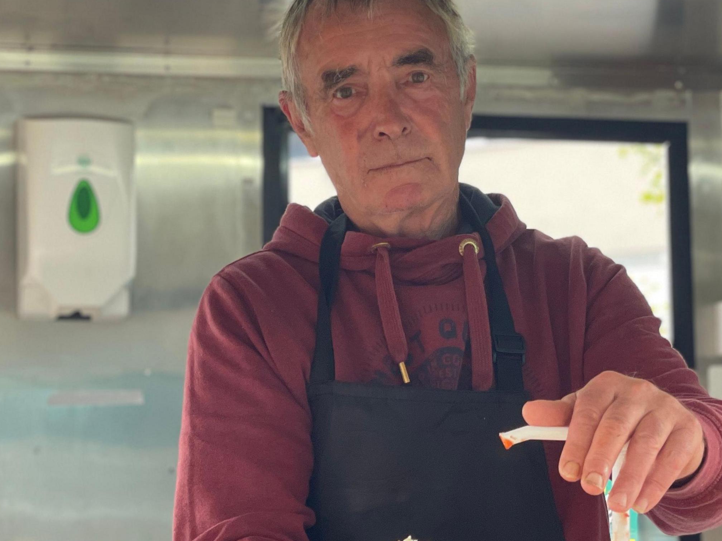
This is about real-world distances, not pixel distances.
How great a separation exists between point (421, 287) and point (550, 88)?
2045 mm

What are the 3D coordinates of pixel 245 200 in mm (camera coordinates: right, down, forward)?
(-296, -178, 3482)

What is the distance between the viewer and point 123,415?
338 centimetres

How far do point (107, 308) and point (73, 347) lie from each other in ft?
0.51

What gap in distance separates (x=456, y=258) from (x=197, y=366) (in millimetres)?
359

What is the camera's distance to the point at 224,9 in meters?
3.14

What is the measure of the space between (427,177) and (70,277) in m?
1.73

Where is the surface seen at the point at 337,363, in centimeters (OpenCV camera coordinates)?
(-3, 12, 166)

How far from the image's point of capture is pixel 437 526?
160cm

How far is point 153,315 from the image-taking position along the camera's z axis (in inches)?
135

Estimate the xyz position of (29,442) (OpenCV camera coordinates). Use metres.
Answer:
(-0.82, 0.43, 3.35)

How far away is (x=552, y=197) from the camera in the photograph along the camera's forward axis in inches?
452

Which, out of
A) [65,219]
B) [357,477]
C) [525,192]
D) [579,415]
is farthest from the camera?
[525,192]

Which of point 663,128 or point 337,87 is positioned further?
point 663,128

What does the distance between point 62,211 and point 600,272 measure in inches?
71.6

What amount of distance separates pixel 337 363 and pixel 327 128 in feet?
1.03

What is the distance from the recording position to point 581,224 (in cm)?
1105

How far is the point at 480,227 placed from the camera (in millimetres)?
1771

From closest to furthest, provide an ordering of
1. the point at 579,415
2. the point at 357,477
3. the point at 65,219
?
the point at 579,415 → the point at 357,477 → the point at 65,219

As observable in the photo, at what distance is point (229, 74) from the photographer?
11.5 feet

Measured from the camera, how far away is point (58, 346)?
3.38 meters

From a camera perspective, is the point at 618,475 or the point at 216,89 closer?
the point at 618,475
